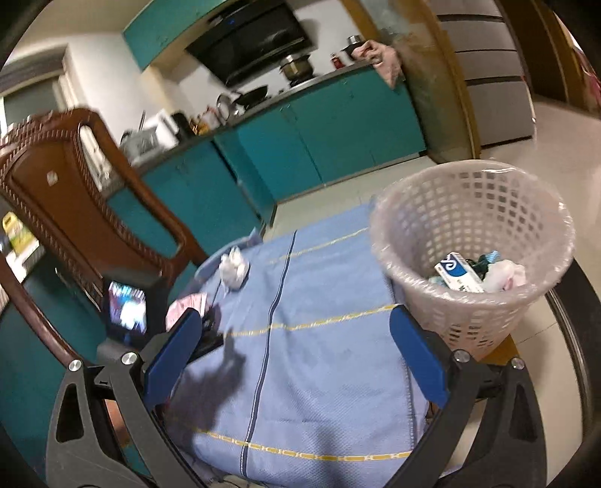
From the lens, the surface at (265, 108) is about 1420 mm away.
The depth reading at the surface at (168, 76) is 1565 mm.
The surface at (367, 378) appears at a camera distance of 178 mm.
